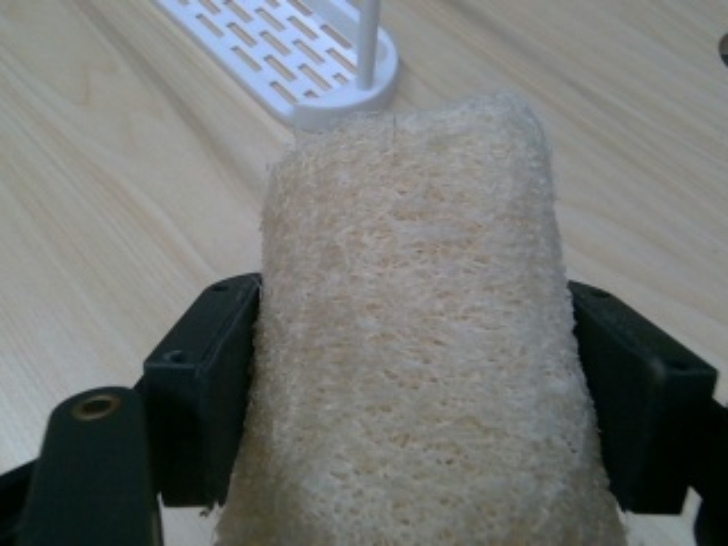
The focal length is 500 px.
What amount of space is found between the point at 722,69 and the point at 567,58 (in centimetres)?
8.3

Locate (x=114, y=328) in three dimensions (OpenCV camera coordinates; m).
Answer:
(-0.094, 0.021, 0.184)

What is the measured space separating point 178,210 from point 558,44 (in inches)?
8.42

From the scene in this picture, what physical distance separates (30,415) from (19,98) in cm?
15.3

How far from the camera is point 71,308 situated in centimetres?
18.7

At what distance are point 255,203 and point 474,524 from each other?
17.6 cm

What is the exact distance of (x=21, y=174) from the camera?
0.694ft

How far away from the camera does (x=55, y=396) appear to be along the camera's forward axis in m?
0.17

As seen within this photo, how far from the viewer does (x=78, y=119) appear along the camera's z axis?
226mm

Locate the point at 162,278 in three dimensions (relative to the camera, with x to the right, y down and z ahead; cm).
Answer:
(-8.0, 0.2, 19.4)

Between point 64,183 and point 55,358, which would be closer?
point 55,358

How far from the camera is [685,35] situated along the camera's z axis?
0.897ft

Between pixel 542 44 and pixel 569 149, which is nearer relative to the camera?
pixel 569 149

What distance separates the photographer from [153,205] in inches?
8.18

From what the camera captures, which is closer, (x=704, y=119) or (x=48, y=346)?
(x=48, y=346)

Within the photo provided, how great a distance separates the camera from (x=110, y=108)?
9.04 inches

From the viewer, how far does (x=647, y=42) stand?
0.27 meters
